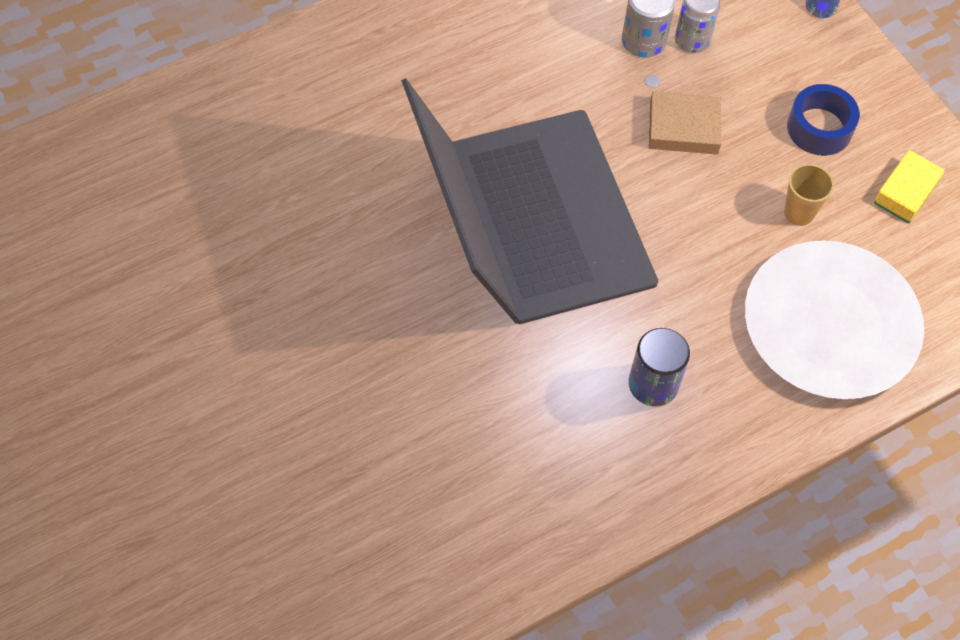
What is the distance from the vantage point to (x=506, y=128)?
2.419 m

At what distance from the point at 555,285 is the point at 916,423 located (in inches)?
45.62

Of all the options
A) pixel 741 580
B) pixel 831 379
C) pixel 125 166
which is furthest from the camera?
pixel 741 580

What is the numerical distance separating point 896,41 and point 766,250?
4.732 feet

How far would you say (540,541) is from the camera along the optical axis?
2112 mm

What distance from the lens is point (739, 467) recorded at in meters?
2.174

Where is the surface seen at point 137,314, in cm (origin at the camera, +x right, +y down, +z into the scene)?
(-50.1, -0.8, 225.6)

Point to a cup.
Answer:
(807, 193)

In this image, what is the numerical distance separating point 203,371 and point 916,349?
1034mm

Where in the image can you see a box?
(685, 123)

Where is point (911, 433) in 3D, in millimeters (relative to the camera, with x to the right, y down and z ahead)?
(868, 228, 3103)

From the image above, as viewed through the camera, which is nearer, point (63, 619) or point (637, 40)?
point (63, 619)

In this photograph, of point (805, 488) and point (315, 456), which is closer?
point (315, 456)

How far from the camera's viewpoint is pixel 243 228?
2331 mm

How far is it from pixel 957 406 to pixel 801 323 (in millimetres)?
1001

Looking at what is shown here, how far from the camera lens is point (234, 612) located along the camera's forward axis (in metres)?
2.051

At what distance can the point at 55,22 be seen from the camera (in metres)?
3.516

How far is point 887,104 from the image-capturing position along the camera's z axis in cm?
248.0

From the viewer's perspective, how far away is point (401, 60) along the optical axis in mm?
2489
